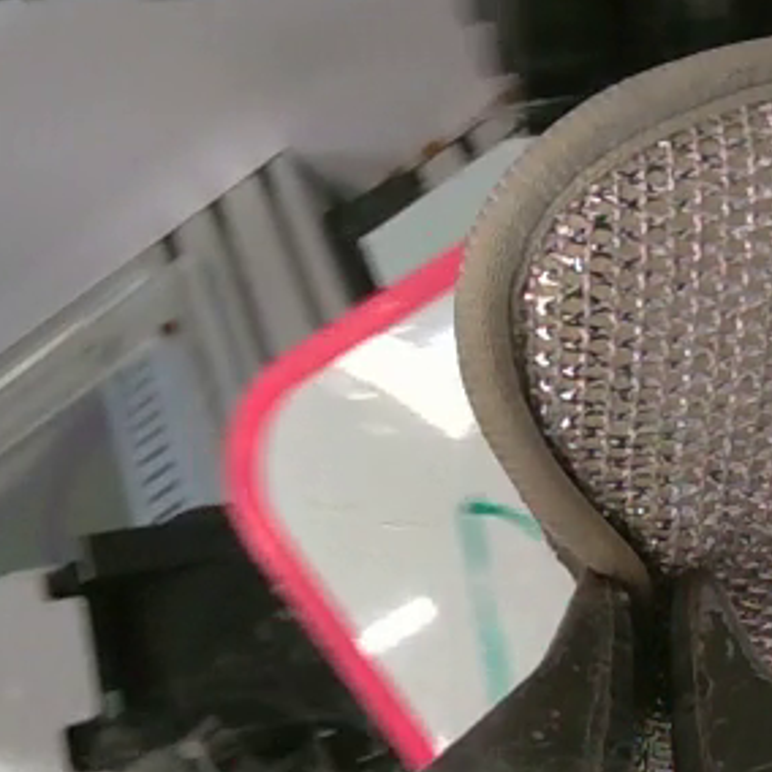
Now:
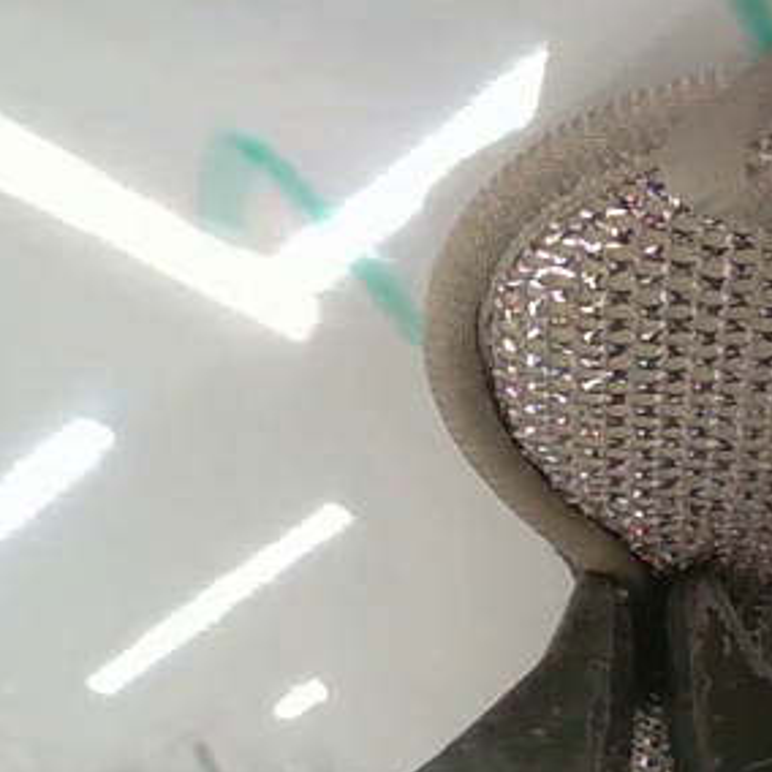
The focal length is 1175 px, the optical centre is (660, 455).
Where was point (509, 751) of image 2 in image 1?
on the gripper
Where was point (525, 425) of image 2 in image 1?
moved
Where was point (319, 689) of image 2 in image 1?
out of view
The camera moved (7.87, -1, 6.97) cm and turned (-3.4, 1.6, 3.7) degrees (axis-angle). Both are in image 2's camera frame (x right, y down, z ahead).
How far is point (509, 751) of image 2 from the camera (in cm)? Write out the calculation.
Same point in image 1: it moves with the camera, so can't triangulate
Depth ≈ 8.9 cm
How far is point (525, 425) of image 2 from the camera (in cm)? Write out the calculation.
Same point in image 1: it moved, so can't triangulate
Depth ≈ 12.6 cm
